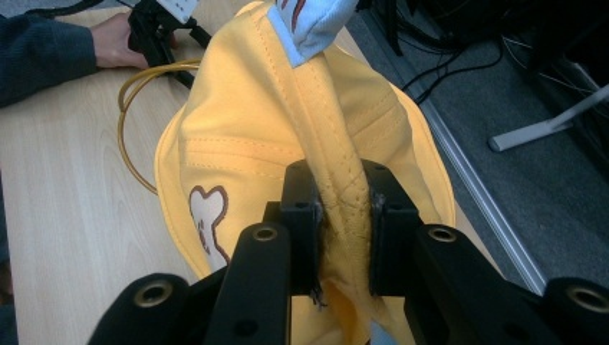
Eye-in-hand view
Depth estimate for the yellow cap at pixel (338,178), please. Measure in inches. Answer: 3.5
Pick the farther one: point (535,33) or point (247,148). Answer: point (535,33)
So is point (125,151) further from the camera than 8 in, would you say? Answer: Yes.
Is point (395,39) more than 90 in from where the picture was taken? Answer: No.
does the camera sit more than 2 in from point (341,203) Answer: Yes.
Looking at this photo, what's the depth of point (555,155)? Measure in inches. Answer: 55.8
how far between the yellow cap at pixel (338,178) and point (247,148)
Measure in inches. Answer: 1.8
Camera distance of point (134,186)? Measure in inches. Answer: 16.9
